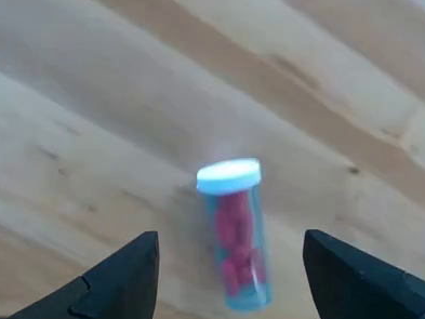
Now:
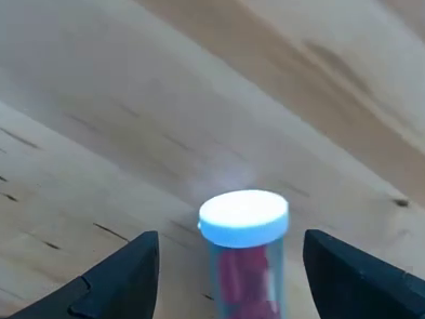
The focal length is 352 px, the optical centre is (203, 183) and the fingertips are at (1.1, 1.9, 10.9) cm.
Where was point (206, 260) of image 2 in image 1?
[204, 217]
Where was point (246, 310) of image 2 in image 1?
[237, 250]
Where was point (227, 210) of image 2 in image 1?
[216, 170]
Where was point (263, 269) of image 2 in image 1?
[247, 217]
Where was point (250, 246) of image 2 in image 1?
[234, 191]
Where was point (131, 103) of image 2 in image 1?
[142, 100]
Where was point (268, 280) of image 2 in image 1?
[252, 225]
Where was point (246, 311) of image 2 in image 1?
[237, 251]
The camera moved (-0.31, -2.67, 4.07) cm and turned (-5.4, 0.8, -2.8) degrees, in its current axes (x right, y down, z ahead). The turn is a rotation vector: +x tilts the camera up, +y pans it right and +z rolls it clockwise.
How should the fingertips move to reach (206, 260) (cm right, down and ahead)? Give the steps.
In image 1: (204, 217)
Lens distortion: small
Without the rotation = (204, 217) rotated by (5.4, -0.8, 2.8) degrees = (198, 184)
Parallax in y = 184 - 260 = -76 px
Pixels from centre = 184 - 183 = 1 px
Depth = (focal length · move down - pixels from centre · move ahead) / parallax = (352 · (-2.67) - 1 · 4.07) / (-76) = (-939.84 - 4.07) / (-76) = -943.91 / (-76) = 12.4 cm
Right of the camera = (x - centre x) · depth / focal length = (206 - 203) · 12.4 / 352 = 0.1 cm
Down from the camera = (y - centre y) · depth / focal length = (260 - 183) · 12.4 / 352 = 2.7 cm
Offset = (right, down, depth) - fingertips = (0.1, 2.7, 12.4) - (1.1, 1.9, 10.9) = (-1.0, 0.8, 1.5) cm
Between the fingers? maybe
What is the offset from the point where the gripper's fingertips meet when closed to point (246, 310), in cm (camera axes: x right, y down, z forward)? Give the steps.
In image 1: (237, 250)
Lens distortion: small
Without the rotation = (237, 250) rotated by (5.4, -0.8, 2.8) degrees = (229, 218)
Parallax in y = 218 - 310 = -92 px
Pixels from centre = 218 - 183 = 35 px
Depth = (focal length · move down - pixels from centre · move ahead) / parallax = (352 · (-2.67) - 35 · 4.07) / (-92) = (-939.84 - 142.45) / (-92) = -1082.29 / (-92) = 11.8 cm
Right of the camera = (x - centre x) · depth / focal length = (246 - 203) · 11.8 / 352 = 1.4 cm
Down from the camera = (y - centre y) · depth / focal length = (310 - 183) · 11.8 / 352 = 4.3 cm
Offset = (right, down, depth) - fingertips = (1.4, 4.3, 11.8) - (1.1, 1.9, 10.9) = (0.3, 2.4, 0.9) cm
Between the fingers? no
